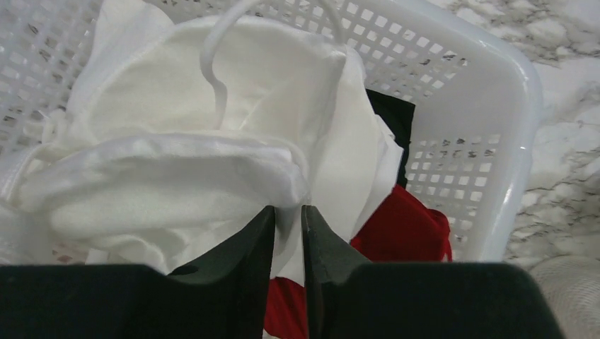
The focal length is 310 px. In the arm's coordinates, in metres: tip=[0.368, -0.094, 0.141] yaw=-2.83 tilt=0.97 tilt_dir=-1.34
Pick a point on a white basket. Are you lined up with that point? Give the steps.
White basket: at (438, 63)
Going straight down, the gripper lands at: (276, 207)
Error right in the picture ~ 0.110 m
Error up in the picture ~ 0.101 m
Picture right, in the arm's axes = (cos(yaw), sin(yaw)) = (cos(-2.83), sin(-2.83)) = (-0.952, -0.307)
Picture up, in the arm's axes = (-sin(yaw), cos(yaw)) = (0.307, -0.952)
Move = error right * picture right + error up * picture up = 0.110 * (-0.952, -0.307) + 0.101 * (0.307, -0.952) = (-0.074, -0.130) m
Goal = tip + move = (0.368, -0.094) + (-0.074, -0.130) = (0.294, -0.224) m
Distance to move = sqrt((-0.074)**2 + (-0.130)**2) = 0.150 m
Lined up (within 0.02 m)? 0.150 >= 0.02, so no
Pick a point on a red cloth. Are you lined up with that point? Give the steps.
Red cloth: at (402, 234)
Going straight down, the gripper lands at: (276, 207)
Error right in the picture ~ 0.081 m
Error up in the picture ~ -0.018 m
Picture right, in the arm's axes = (cos(yaw), sin(yaw)) = (cos(-2.83), sin(-2.83)) = (-0.952, -0.307)
Picture up, in the arm's axes = (-sin(yaw), cos(yaw)) = (0.307, -0.952)
Move = error right * picture right + error up * picture up = 0.081 * (-0.952, -0.307) + (-0.018) * (0.307, -0.952) = (-0.083, -0.008) m
Goal = tip + move = (0.368, -0.094) + (-0.083, -0.008) = (0.285, -0.102) m
Distance to move = sqrt((-0.083)**2 + (-0.008)**2) = 0.083 m
Lined up (within 0.02 m)? 0.083 >= 0.02, so no
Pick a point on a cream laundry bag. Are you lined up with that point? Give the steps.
Cream laundry bag: at (144, 137)
Going straight down, the gripper lands at: (276, 207)
Error right in the picture ~ -0.067 m
Error up in the picture ~ 0.035 m
Picture right, in the arm's axes = (cos(yaw), sin(yaw)) = (cos(-2.83), sin(-2.83)) = (-0.952, -0.307)
Picture up, in the arm's axes = (-sin(yaw), cos(yaw)) = (0.307, -0.952)
Move = error right * picture right + error up * picture up = -0.067 * (-0.952, -0.307) + 0.035 * (0.307, -0.952) = (0.075, -0.013) m
Goal = tip + move = (0.368, -0.094) + (0.075, -0.013) = (0.443, -0.107) m
Distance to move = sqrt(0.075**2 + (-0.013)**2) = 0.076 m
Lined up (within 0.02 m)? 0.076 >= 0.02, so no
